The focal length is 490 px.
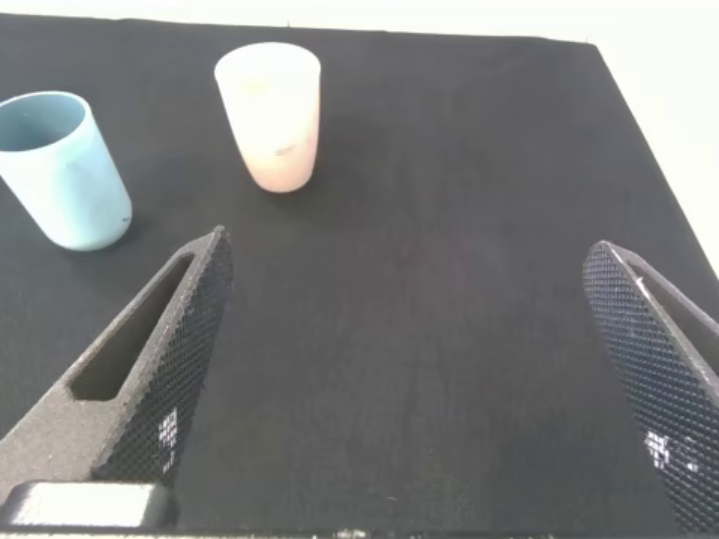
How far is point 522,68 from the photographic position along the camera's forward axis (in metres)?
0.591

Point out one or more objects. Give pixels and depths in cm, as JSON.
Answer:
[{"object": "mint-teal cup", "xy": [57, 169], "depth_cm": 32.6}, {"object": "cream-beige cup", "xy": [270, 111], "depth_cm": 36.1}]

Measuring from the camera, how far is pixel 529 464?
0.931 ft

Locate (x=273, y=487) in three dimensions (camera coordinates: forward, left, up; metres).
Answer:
(0.275, 0.049, -0.124)

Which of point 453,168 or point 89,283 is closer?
point 89,283

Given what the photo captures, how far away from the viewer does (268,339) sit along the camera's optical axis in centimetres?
33.9

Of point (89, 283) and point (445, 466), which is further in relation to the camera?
point (89, 283)

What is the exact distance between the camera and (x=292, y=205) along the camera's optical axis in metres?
0.424

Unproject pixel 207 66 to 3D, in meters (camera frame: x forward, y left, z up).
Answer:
(0.571, 0.176, 0.236)

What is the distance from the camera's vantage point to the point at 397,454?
0.287 meters

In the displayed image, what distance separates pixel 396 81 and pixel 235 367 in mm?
391

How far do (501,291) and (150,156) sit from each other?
0.342 m

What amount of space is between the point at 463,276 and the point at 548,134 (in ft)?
0.737

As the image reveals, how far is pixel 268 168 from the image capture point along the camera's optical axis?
40.9 centimetres

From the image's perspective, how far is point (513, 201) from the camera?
431 millimetres

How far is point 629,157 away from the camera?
1.554 ft

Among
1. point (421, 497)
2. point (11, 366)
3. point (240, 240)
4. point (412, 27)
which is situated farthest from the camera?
point (412, 27)

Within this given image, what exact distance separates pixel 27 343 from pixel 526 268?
1.192ft
